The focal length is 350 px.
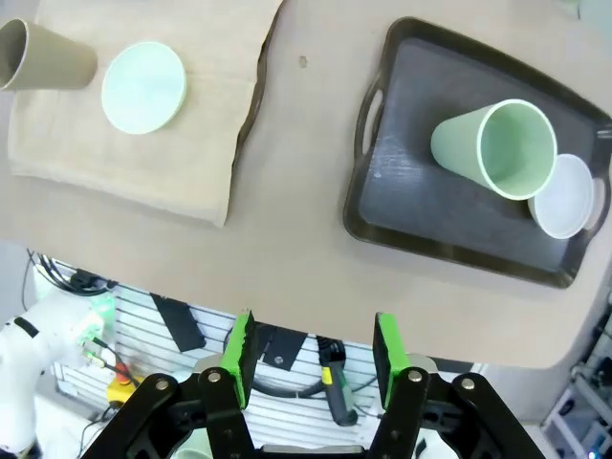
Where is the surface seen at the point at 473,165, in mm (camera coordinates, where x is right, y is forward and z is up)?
(142, 271, 60)

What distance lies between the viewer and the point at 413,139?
40.9 cm

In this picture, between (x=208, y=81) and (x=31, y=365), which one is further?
(x=31, y=365)

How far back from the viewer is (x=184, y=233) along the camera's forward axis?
0.46 metres

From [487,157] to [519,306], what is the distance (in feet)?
0.85

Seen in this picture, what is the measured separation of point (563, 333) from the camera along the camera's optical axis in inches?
19.25

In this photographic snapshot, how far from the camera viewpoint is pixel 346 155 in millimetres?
423

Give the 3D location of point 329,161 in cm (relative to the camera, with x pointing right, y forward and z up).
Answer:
(2.7, 42.5, 9.3)

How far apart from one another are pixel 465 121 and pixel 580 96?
26.4 centimetres

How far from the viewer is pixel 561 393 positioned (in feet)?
5.27

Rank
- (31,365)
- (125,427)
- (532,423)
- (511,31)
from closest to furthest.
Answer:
(125,427) → (511,31) → (31,365) → (532,423)

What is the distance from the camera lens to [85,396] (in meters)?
0.73

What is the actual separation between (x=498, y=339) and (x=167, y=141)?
0.57 metres

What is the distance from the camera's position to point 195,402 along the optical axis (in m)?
0.10

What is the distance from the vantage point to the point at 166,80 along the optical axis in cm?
35.0

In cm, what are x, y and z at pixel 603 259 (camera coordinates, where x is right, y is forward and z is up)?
(51.9, 45.1, -4.1)

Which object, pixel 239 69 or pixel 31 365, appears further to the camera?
pixel 31 365

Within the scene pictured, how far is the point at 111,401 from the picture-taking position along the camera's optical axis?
629 mm

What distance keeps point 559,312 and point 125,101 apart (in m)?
0.72

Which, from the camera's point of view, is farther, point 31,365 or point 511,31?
point 31,365

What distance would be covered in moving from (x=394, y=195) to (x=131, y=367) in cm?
68.6

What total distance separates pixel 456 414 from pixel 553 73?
50.8 centimetres

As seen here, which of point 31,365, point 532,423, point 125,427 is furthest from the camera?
point 532,423
